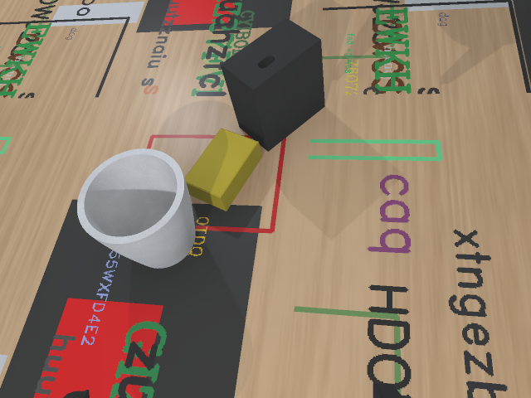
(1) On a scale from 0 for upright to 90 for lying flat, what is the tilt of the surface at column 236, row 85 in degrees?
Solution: 0 degrees
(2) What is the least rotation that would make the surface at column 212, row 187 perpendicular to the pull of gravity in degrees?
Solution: 1 degree
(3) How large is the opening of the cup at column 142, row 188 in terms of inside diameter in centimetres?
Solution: 6 cm
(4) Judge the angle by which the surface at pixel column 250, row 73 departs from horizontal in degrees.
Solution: 0 degrees
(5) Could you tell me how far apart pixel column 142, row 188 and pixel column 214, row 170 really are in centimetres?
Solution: 5 cm
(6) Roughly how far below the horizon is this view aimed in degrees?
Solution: 58 degrees
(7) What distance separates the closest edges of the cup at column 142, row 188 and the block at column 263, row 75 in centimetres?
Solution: 7 cm
